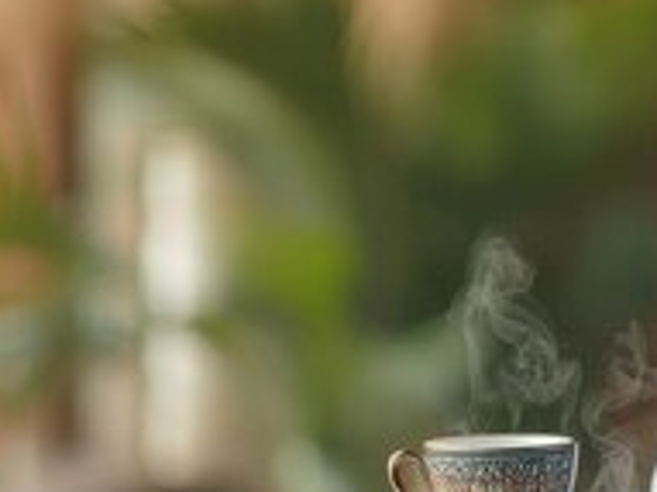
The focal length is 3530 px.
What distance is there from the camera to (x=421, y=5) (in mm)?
12011

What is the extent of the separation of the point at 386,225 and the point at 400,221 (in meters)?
0.03

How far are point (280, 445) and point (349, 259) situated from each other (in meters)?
0.44

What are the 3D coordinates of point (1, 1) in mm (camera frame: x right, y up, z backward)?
(-1054, 789, -11479)

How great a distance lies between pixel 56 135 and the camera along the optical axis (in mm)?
11520

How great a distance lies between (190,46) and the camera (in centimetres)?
743

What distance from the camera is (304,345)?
7376mm

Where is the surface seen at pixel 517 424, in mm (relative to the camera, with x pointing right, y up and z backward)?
(392, -371, -7311)

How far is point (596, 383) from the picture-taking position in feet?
24.8

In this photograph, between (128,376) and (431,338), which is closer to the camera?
(431,338)

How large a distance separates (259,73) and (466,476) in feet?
16.5

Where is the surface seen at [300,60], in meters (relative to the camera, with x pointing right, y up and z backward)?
(-0.06, 0.39, -7.45)

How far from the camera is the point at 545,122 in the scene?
744 centimetres

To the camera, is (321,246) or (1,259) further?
(1,259)

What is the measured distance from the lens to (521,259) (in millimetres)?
7447

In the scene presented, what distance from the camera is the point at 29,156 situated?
317 inches

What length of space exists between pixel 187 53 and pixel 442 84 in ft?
1.79

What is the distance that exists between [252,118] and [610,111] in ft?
2.76

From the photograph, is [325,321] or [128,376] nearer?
[325,321]

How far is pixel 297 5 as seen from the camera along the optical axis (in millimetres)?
7424

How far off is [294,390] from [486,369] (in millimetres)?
409
